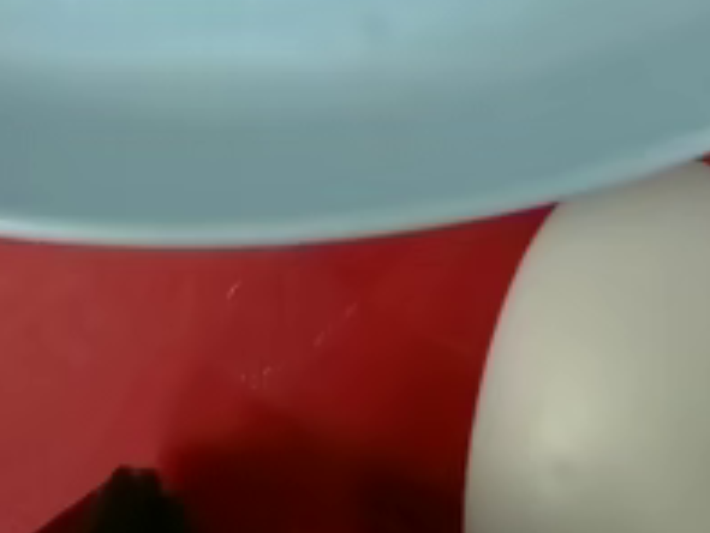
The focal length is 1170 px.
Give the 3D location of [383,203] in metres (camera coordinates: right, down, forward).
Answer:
(0.002, -0.004, 0.078)

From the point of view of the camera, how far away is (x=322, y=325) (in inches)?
3.98

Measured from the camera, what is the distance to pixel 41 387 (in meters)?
0.105

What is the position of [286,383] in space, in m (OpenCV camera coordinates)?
(-0.005, 0.010, 0.103)

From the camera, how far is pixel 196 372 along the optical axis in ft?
0.339

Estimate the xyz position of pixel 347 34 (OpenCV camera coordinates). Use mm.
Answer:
(0, -18, 89)

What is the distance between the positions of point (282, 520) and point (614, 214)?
0.039 meters

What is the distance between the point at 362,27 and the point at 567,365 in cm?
3.1

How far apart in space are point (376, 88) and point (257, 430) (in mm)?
33

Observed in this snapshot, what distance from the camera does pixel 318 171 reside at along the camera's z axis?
0.082m

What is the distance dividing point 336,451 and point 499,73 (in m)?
0.037

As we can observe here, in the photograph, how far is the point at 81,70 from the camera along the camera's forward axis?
92 mm

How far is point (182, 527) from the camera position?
102 mm

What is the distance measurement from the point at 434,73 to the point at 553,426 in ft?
0.097

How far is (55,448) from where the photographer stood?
0.107 meters

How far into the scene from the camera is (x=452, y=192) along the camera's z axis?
7.8 cm

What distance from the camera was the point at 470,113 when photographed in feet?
0.273
